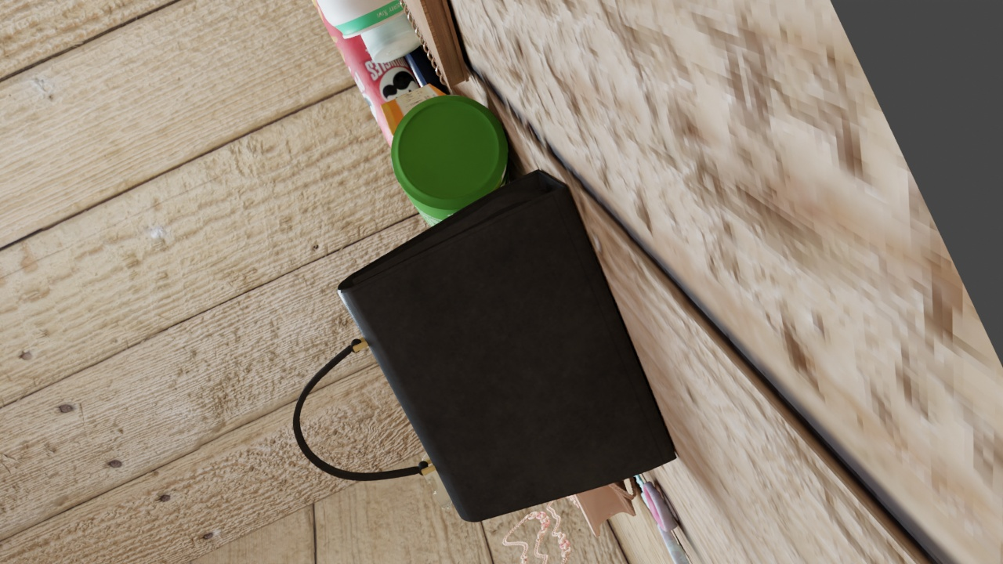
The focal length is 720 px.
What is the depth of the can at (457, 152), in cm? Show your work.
Opposite edges: (397, 180), (499, 121)
Actual span ≈ 9.3 cm
Span in the image = sqrt((499 - 397)^2 + (180 - 121)^2) = 118 px
Distance from the camera = focal length * actual span / span in the image = 720 * 9.3 / 118 = 56.7 cm
